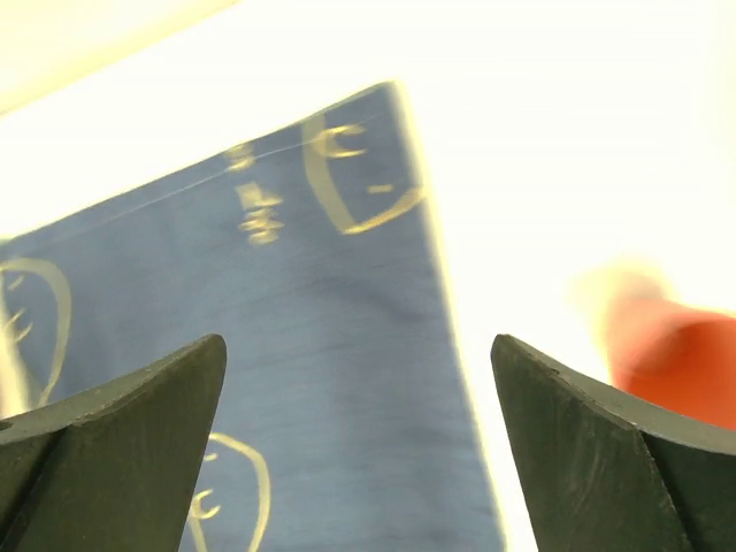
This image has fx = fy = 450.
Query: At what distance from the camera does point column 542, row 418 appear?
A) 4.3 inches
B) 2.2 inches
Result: A
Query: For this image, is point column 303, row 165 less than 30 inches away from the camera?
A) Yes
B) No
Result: A
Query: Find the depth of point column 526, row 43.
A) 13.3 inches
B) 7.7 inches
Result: A
